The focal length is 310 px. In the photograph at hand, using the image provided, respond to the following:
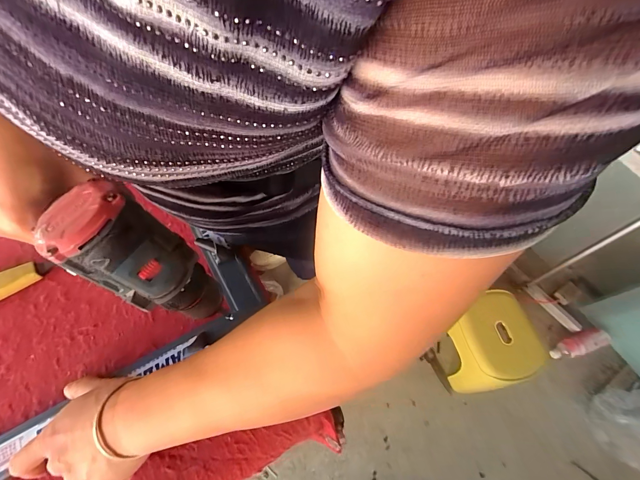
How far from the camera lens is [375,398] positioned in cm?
106.9

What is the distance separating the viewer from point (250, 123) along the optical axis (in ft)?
0.397

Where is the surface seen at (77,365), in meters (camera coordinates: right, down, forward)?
(-0.266, 0.137, 0.342)

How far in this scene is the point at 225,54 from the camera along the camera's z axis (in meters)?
0.099

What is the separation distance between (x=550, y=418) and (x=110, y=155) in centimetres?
141.5

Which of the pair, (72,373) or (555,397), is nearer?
(72,373)

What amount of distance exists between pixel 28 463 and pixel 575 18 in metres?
0.439

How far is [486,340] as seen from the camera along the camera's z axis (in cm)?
96.8

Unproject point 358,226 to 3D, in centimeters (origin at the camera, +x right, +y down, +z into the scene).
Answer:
(1.6, -0.5, 12.6)

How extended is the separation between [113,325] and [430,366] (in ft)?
3.398

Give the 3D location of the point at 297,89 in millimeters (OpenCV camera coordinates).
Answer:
(-8, -50, 103)

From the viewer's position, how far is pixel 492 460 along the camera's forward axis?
3.341 feet

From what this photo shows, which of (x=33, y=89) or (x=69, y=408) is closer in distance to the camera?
(x=33, y=89)

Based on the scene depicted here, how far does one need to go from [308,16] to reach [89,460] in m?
0.349

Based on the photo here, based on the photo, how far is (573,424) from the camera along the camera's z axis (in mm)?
1045

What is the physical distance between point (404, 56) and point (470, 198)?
48mm

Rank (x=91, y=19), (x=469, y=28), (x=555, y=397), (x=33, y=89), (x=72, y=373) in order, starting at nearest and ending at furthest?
(x=469, y=28) → (x=91, y=19) → (x=33, y=89) → (x=72, y=373) → (x=555, y=397)

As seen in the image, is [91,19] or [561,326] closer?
[91,19]

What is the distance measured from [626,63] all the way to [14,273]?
0.522m

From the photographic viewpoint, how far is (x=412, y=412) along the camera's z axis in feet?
3.485

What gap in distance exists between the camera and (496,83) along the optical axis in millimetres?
80

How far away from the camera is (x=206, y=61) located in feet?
0.330

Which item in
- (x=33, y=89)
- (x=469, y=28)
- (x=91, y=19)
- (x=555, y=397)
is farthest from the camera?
(x=555, y=397)
